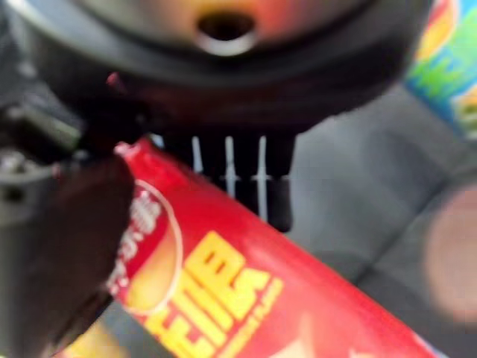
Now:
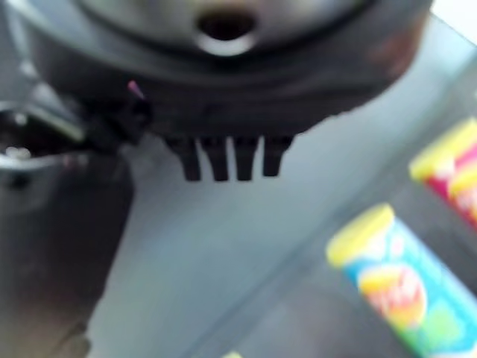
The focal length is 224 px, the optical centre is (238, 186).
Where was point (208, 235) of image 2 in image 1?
hidden
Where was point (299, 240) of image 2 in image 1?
hidden
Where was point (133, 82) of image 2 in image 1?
on the gripper
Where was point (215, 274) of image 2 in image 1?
hidden
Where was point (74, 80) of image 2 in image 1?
on the gripper
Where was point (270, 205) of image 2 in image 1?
hidden
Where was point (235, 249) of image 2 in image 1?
hidden
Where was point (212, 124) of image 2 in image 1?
on the gripper
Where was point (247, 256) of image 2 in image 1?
hidden
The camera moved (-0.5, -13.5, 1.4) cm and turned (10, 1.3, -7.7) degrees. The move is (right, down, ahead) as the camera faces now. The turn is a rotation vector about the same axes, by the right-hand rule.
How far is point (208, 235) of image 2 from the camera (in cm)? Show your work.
Same point in image 1: hidden, so can't triangulate
Depth ~ 29.8 cm
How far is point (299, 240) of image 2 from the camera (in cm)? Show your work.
Same point in image 1: hidden, so can't triangulate
Depth ~ 29.6 cm
